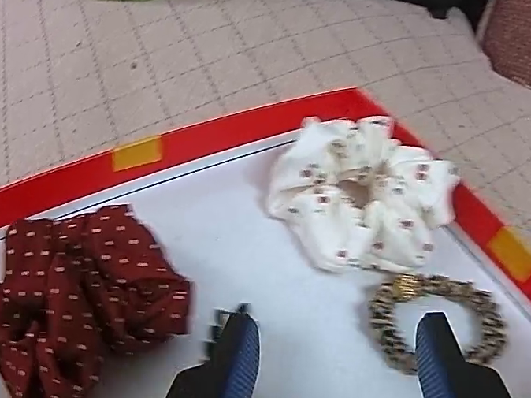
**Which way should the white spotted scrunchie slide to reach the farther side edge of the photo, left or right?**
left

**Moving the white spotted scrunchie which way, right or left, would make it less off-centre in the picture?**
left

